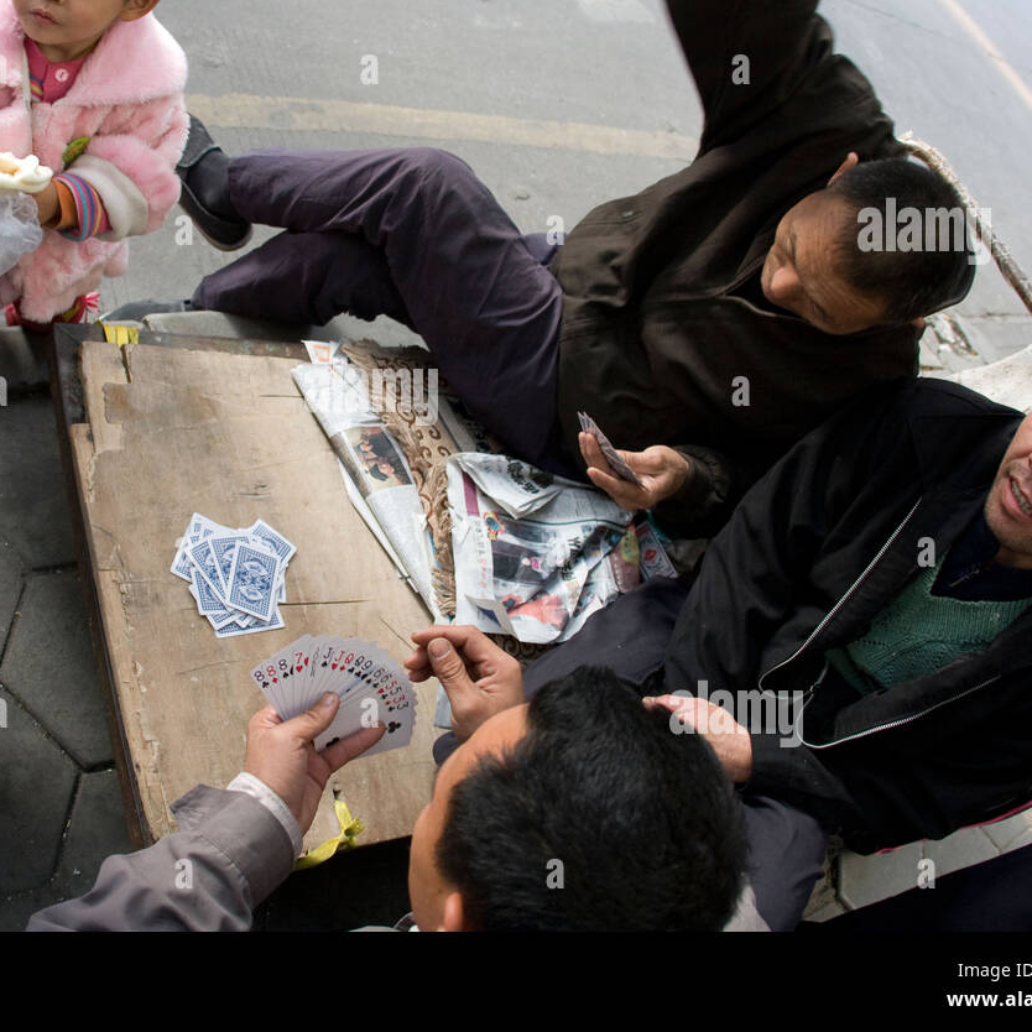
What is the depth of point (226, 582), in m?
2.291
